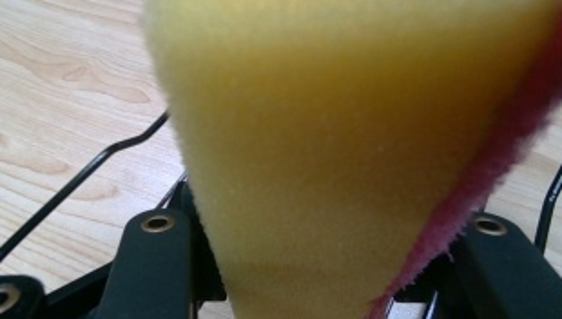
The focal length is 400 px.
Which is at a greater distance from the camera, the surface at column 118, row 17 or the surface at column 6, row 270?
surface at column 118, row 17
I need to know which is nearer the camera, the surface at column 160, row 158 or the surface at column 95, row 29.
surface at column 160, row 158
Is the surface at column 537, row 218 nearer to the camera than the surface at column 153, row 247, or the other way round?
surface at column 153, row 247
